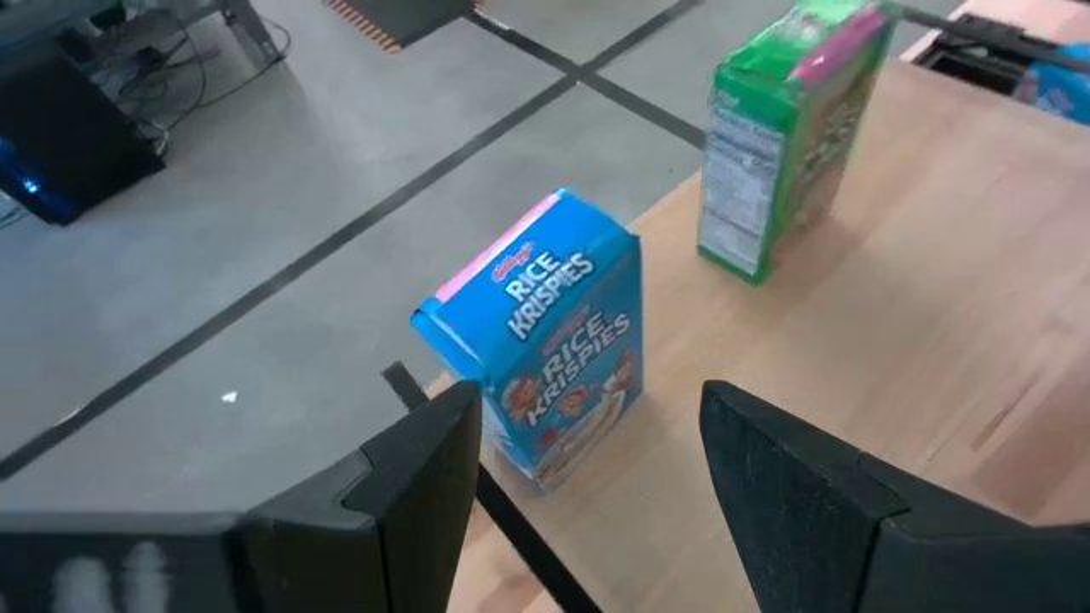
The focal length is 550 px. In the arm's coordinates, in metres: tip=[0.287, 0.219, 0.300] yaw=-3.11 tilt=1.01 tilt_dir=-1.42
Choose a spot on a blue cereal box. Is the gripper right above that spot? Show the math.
Blue cereal box: pixel (532, 322)
Going straight down, the gripper lands at: (639, 577)
Error right in the image ≈ -0.022 m
Error up in the image ≈ 0.048 m
Image right, in the arm's axes = (cos(yaw), sin(yaw)) = (cos(-3.11), sin(-3.11)) = (-1.000, -0.032)
Image up, in the arm's axes = (-sin(yaw), cos(yaw)) = (0.032, -1.000)
Move = error right × image right + error up × image up = -0.022 × (-1.000, -0.032) + 0.048 × (0.032, -1.000) = (0.024, -0.047) m
New position = tip + move = (0.287, 0.219) + (0.024, -0.047) = (0.311, 0.172) m
Distance to move = √(0.024² + (-0.047)²) = 0.053 m
Lined up (within 0.02 m)? 0.053 ≥ 0.02, so no
